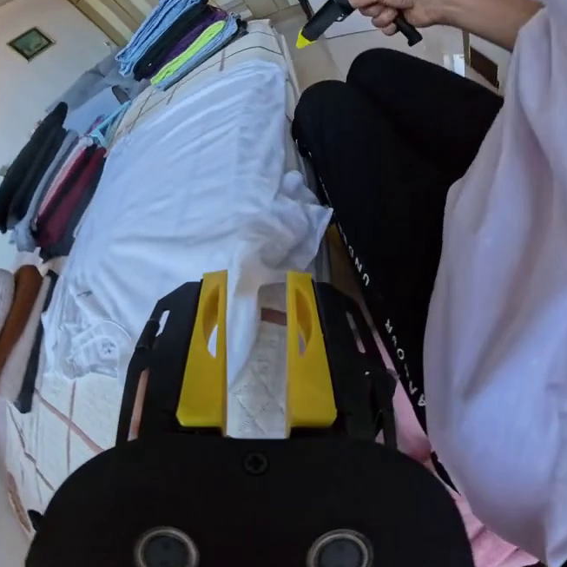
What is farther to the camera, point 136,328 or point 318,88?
point 318,88

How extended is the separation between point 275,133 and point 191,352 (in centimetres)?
38.5

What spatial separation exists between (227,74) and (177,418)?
742 millimetres

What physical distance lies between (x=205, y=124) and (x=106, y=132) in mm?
998

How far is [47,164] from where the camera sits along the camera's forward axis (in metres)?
0.408

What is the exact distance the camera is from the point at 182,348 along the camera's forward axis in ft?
0.254

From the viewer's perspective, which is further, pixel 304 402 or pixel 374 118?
pixel 374 118

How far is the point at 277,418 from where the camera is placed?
0.205 m

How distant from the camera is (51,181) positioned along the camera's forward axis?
17.21 inches

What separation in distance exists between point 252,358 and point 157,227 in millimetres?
244

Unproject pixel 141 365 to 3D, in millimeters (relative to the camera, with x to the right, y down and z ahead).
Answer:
(-47, 28, 70)

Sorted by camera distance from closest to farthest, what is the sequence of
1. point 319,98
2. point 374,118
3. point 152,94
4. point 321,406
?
point 321,406
point 374,118
point 319,98
point 152,94

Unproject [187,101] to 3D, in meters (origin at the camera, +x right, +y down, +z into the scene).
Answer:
(-0.243, -0.496, 0.512)

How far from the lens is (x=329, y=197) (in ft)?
1.101

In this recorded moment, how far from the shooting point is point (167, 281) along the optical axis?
279mm

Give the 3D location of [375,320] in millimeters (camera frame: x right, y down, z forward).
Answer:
(109, 43, 278)

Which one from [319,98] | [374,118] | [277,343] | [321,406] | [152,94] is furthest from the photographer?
[152,94]

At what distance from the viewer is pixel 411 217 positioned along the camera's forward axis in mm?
230

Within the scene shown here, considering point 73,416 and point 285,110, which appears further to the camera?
point 285,110

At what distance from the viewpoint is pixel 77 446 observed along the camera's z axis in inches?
10.04

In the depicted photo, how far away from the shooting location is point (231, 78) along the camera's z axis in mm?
467

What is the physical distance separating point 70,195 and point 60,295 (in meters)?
0.310

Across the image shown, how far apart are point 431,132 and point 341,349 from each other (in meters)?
0.321
